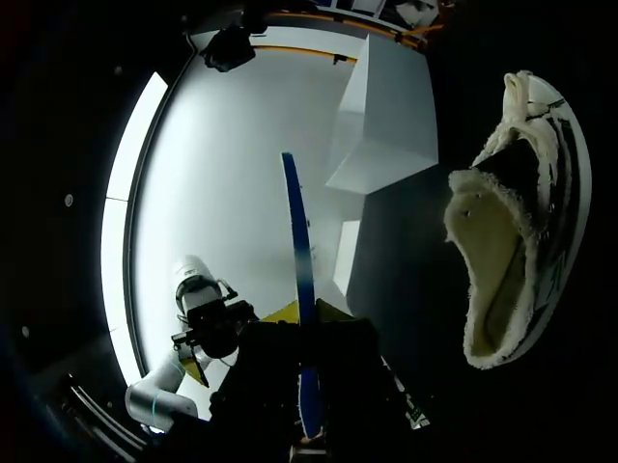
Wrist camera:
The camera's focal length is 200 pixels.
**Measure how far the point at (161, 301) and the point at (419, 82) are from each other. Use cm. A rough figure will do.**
214 cm.

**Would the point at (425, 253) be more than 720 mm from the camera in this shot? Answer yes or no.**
No.

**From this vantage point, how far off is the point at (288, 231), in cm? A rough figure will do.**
150 cm.

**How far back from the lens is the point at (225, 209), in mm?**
1452 mm.

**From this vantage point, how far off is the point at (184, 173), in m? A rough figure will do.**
1.41 m.

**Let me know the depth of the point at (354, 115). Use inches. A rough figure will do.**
24 in.

